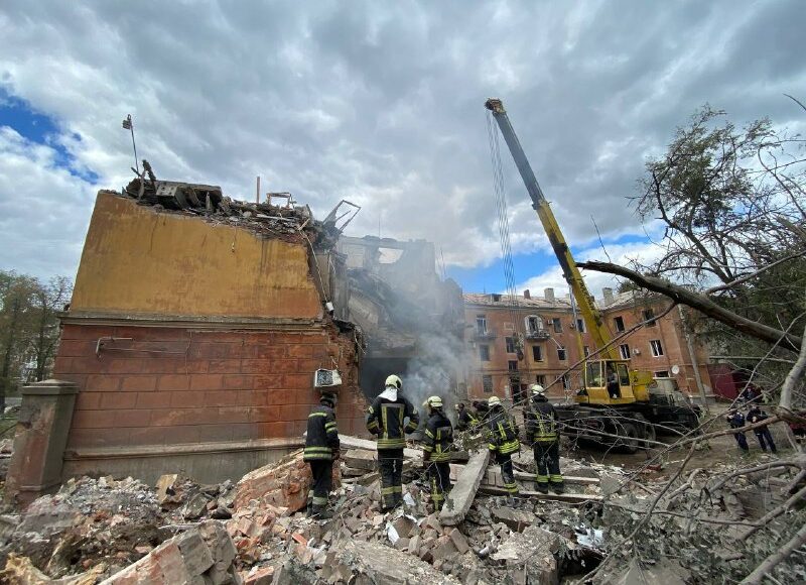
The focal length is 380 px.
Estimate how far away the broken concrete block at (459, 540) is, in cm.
419.9
